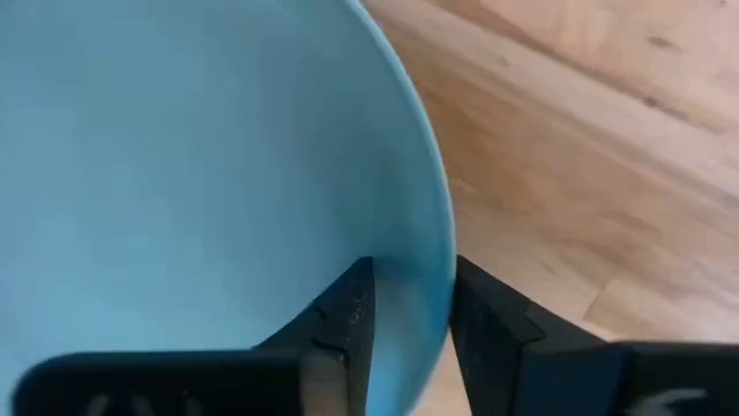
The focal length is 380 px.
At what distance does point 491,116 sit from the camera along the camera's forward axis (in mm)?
101

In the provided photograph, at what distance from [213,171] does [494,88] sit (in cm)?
8.4

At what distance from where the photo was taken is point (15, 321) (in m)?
0.133

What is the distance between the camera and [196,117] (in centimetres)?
10.8

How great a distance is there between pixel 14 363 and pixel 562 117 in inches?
7.97

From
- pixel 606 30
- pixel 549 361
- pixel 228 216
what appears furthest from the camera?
pixel 228 216

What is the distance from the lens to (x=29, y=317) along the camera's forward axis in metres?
0.133

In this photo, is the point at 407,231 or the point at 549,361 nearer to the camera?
the point at 549,361

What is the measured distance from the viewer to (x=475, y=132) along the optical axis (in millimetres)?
103

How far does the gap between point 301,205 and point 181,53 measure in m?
0.054

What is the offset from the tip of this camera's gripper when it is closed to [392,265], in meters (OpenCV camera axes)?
(-0.006, -0.003, -0.002)

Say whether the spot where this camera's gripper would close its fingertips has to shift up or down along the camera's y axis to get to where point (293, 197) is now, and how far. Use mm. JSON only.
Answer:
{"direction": "up", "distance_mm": 22}

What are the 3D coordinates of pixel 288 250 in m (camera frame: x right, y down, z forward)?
(-0.027, 0.013, 0.115)

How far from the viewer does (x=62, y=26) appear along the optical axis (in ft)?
0.346

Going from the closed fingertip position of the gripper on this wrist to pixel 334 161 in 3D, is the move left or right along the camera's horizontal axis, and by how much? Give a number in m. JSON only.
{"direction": "left", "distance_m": 0.022}

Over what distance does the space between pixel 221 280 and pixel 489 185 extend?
8.9 centimetres

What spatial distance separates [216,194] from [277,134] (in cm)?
2.8

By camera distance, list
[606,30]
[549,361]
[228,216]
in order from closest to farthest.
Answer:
[549,361] < [606,30] < [228,216]

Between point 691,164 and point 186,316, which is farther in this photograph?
point 186,316

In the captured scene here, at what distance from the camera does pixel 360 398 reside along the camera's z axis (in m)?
0.075

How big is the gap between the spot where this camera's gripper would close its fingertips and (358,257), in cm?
1.7

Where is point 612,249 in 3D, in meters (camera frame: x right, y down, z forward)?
(0.067, 0.011, 0.106)

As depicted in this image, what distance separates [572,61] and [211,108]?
98 millimetres

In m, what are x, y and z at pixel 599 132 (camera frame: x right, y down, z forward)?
(0.059, -0.020, 0.099)

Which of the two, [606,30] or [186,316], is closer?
[606,30]

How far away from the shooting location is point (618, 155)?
0.099m

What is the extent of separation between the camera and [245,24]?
99mm
